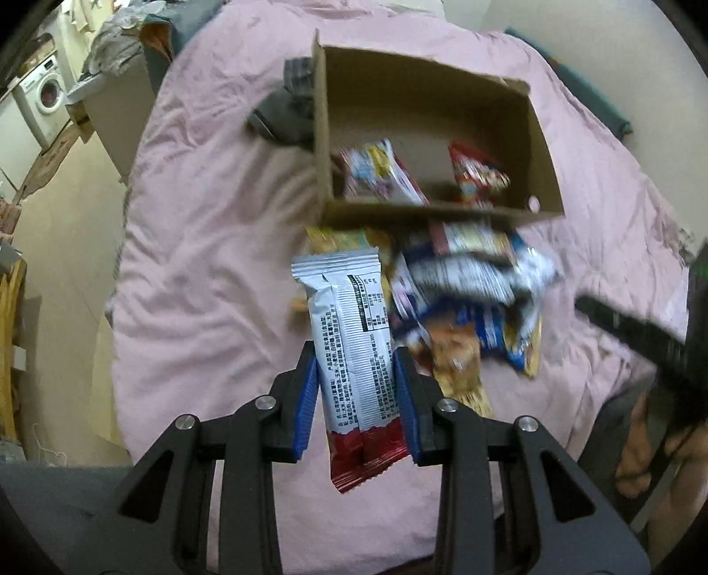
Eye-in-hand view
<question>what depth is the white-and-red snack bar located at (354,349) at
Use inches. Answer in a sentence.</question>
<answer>Along the camera's viewing axis, the white-and-red snack bar located at (354,349) is 4.3 in out.</answer>
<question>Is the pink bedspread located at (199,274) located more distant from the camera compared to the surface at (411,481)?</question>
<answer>yes</answer>
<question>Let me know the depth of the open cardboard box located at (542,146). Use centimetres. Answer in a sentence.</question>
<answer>From the lens, the open cardboard box located at (542,146) is about 25.3 cm away.</answer>
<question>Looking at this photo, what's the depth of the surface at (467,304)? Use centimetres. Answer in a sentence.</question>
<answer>In this image, the depth of the surface at (467,304) is roughly 24.1 cm.</answer>
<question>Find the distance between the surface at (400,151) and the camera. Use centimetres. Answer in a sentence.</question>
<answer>The camera is separated from the surface at (400,151) by 30.9 cm.</answer>
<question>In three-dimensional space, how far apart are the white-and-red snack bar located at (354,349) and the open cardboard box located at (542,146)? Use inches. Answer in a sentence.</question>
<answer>The estimated distance from the open cardboard box located at (542,146) to the white-and-red snack bar located at (354,349) is 13.6 in.</answer>
